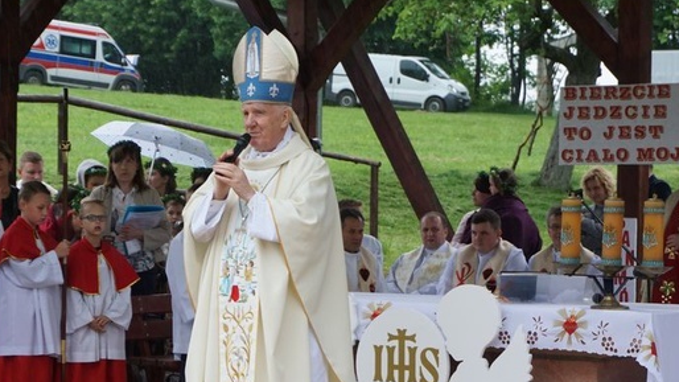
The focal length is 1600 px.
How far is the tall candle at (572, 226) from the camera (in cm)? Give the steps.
Opposite edges: (570, 197), (570, 263)
Real span ≈ 30.8 cm
Span in the image = 263 − 197 = 66 px
Distance = focal length × real span ÷ span in the image = 1600 × 30.8 ÷ 66 = 746.7 cm
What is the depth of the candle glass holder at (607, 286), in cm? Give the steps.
Opposite edges: (609, 264), (609, 309)
Real span ≈ 20.1 cm
Span in the image = 309 − 264 = 45 px
Distance = focal length × real span ÷ span in the image = 1600 × 20.1 ÷ 45 = 714.7 cm
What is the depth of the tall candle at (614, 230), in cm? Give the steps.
Opposite edges: (614, 197), (611, 265)
Real span ≈ 30.8 cm
Span in the image = √((614 − 611)² + (265 − 197)²) = 68 px
Distance = focal length × real span ÷ span in the image = 1600 × 30.8 ÷ 68 = 724.7 cm
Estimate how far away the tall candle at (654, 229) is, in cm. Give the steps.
Opposite edges: (654, 198), (652, 268)
Real span ≈ 31.4 cm
Span in the image = √((654 − 652)² + (268 − 198)²) = 70 px
Distance = focal length × real span ÷ span in the image = 1600 × 31.4 ÷ 70 = 717.7 cm
